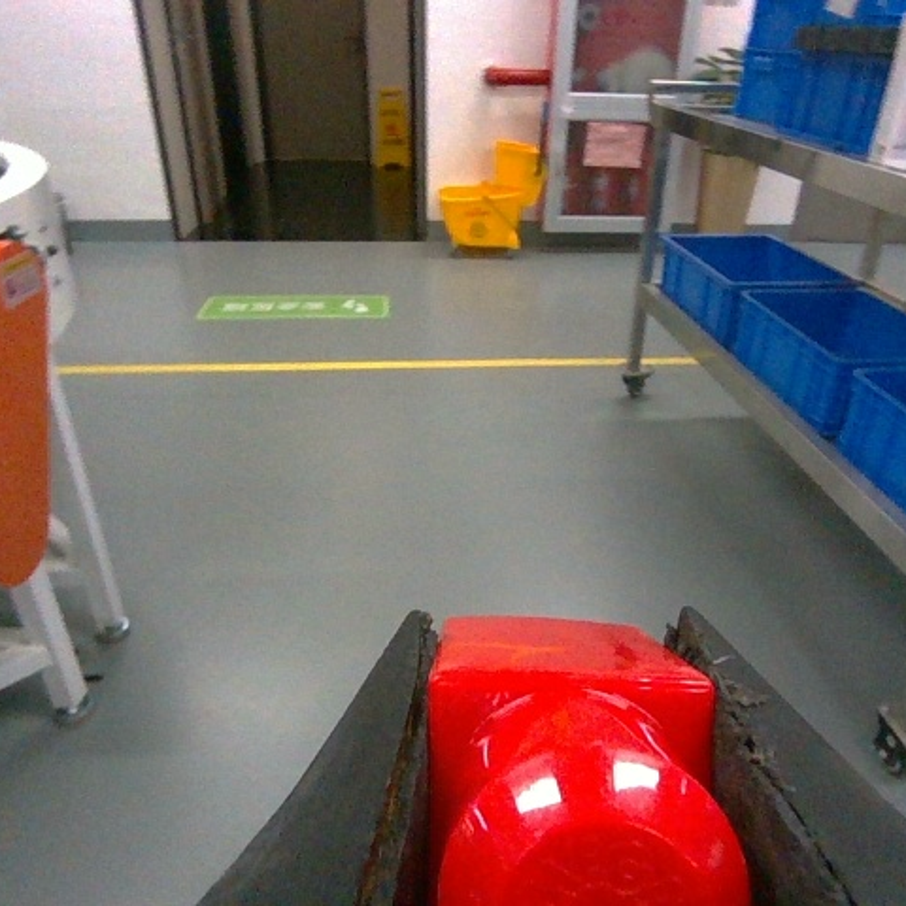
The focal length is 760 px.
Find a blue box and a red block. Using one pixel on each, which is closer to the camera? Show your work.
Blue box: at (803, 340), depth ≈ 155.3 cm
Red block: at (569, 727), depth ≈ 7.4 cm
Compare the depths: 7.4 < 155.3
Closer: red block
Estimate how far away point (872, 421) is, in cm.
135.6
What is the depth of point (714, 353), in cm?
188.8
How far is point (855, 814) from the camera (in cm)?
6.7
